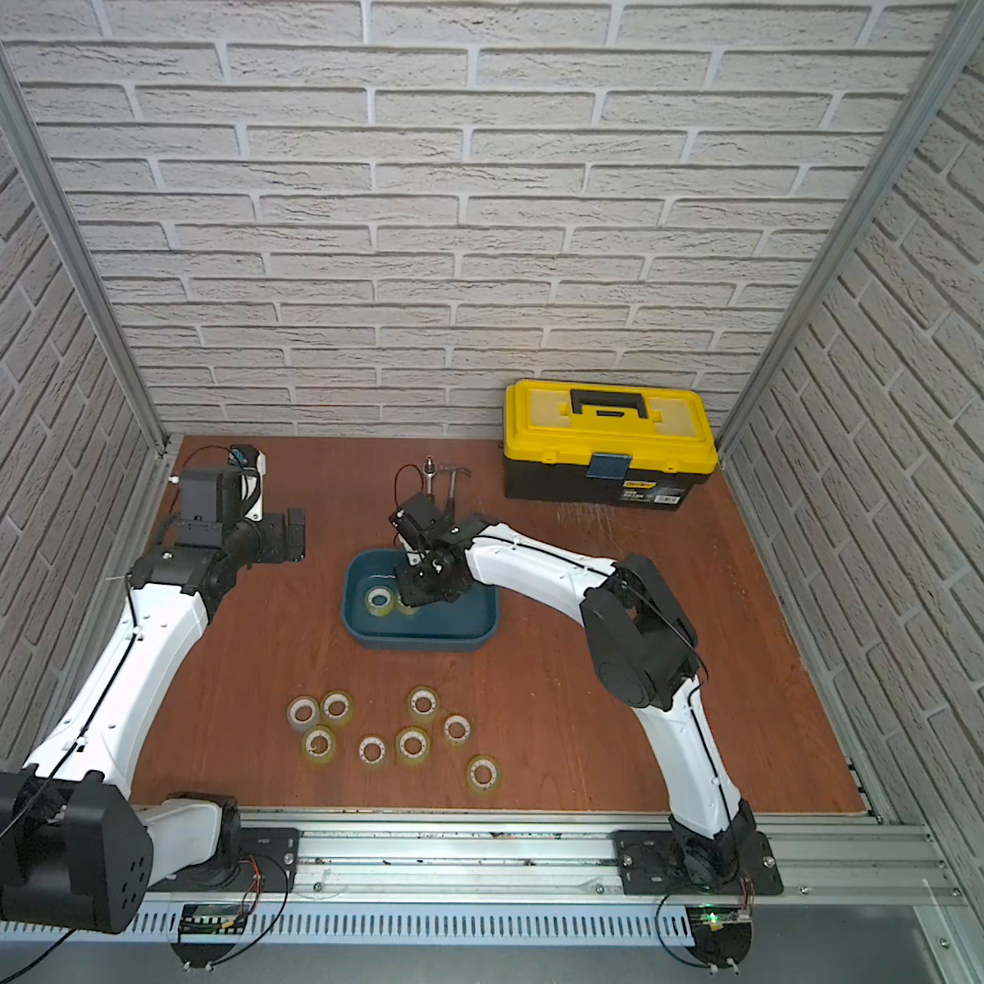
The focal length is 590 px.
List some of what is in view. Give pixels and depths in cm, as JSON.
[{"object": "yellow tape roll", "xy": [380, 611], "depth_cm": 98.1}, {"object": "yellow tape roll", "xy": [423, 700], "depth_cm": 88.5}, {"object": "yellow tape roll", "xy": [413, 744], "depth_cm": 84.6}, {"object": "yellow tape roll", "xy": [457, 728], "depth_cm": 86.3}, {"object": "yellow tape roll lowest", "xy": [483, 772], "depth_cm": 82.8}, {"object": "small black handled hammer", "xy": [455, 470], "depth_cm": 117.5}]
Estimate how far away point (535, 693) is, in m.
0.893
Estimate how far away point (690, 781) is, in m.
0.624
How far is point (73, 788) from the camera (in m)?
0.410
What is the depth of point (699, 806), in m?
0.634
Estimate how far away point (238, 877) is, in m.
0.737
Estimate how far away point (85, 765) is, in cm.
41.6
